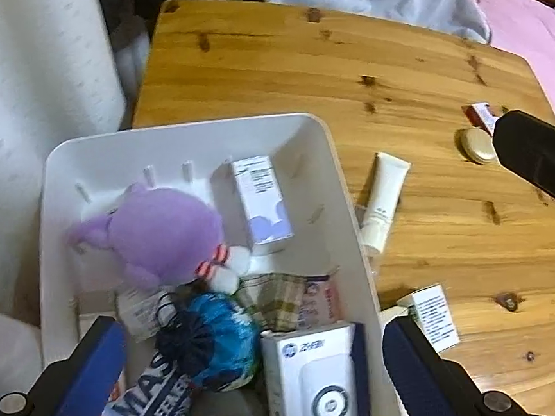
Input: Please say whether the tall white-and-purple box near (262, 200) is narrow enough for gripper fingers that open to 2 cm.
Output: no
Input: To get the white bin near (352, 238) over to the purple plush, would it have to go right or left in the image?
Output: left
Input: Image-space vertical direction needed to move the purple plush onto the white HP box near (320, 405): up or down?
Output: down
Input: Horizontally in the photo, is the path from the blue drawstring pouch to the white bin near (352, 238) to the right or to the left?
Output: right
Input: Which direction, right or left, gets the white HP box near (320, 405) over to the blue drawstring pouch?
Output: left
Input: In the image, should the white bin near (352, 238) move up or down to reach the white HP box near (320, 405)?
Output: down
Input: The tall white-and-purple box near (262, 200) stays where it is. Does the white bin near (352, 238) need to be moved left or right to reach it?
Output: left
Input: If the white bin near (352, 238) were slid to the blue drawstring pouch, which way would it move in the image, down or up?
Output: down
